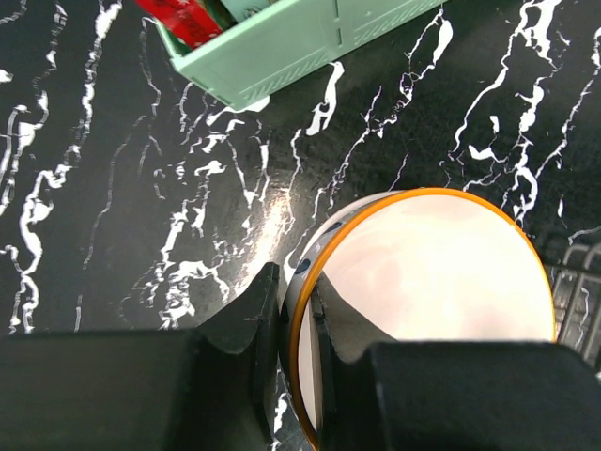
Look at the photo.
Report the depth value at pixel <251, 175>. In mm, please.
263
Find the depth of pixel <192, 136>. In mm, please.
267
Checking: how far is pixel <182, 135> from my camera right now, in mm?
268
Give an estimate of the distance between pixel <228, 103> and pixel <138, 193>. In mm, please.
101
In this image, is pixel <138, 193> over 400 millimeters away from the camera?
no
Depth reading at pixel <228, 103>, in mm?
239
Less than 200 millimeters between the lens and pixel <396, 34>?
no
